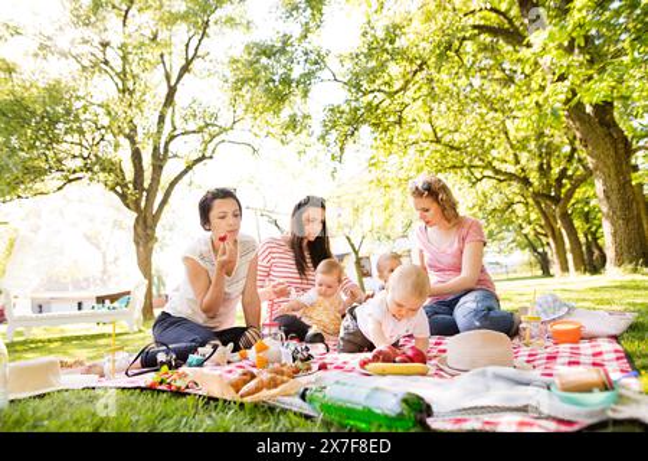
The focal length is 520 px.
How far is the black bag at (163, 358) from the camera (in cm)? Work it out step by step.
Opposite edges: (129, 362), (196, 348)
Real size ≈ 23.5 cm
Apparent size = √((196 - 129)² + (362 - 348)²) = 68 px
Depth = focal length × real size / apparent size = 520 × 23.5 / 68 = 179.7 cm
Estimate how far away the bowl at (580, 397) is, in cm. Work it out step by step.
Opposite edges: (552, 394), (617, 399)
Real size ≈ 10.8 cm
Apparent size = √((617 - 552)² + (399 - 394)²) = 65 px
Depth = focal length × real size / apparent size = 520 × 10.8 / 65 = 86.4 cm
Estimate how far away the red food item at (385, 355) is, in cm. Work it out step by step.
Opposite edges: (372, 353), (398, 354)
Real size ≈ 7.7 cm
Apparent size = √((398 - 372)² + (354 - 353)²) = 26 px
Depth = focal length × real size / apparent size = 520 × 7.7 / 26 = 154.0 cm
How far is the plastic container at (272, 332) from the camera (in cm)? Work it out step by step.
Opposite edges: (262, 334), (284, 334)
Real size ≈ 8.9 cm
Apparent size = 284 - 262 = 22 px
Depth = focal length × real size / apparent size = 520 × 8.9 / 22 = 210.4 cm
